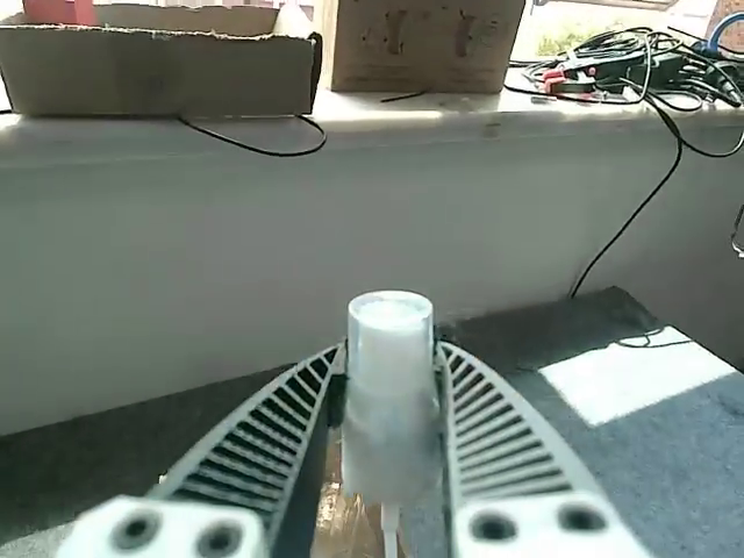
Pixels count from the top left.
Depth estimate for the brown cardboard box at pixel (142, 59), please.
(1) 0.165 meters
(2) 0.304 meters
2
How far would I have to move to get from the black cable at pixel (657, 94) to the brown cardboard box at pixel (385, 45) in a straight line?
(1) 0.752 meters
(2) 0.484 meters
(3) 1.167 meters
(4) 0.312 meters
4
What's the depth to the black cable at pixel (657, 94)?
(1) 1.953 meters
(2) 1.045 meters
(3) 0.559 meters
3
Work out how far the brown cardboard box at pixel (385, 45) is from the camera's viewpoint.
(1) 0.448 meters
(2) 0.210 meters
1
